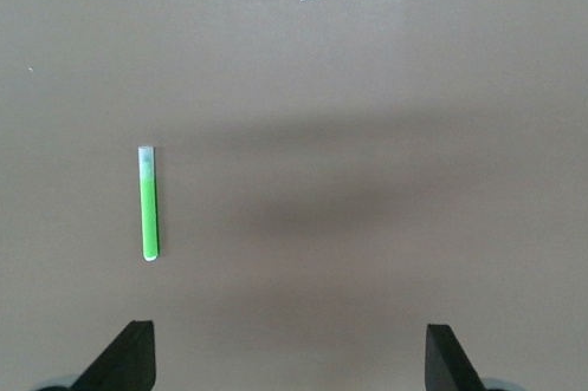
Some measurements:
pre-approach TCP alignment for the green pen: 18.1 cm to the left, 0.9 cm up
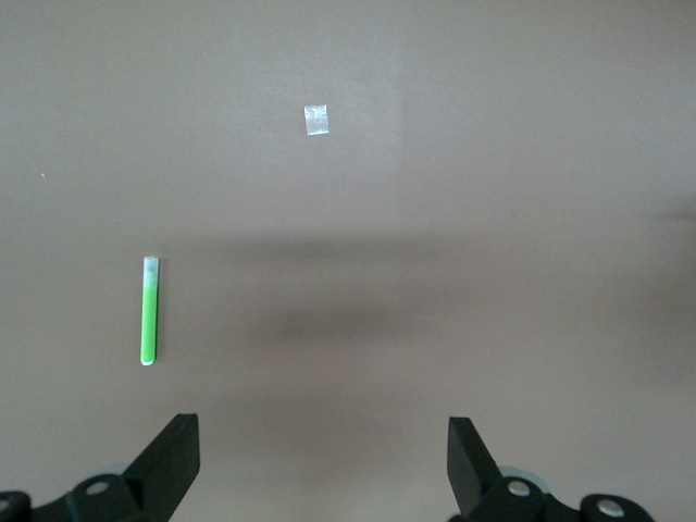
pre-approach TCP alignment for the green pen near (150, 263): 22.2 cm to the left, 3.6 cm up
